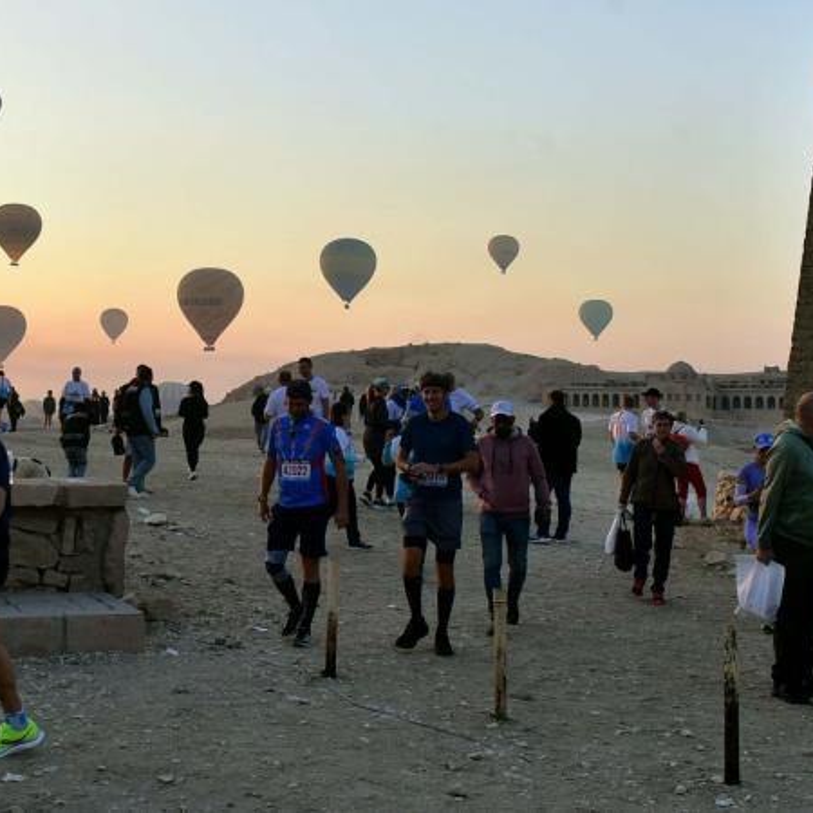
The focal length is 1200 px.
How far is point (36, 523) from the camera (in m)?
8.48
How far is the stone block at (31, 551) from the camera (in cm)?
848.4
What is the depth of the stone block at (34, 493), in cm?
830.1
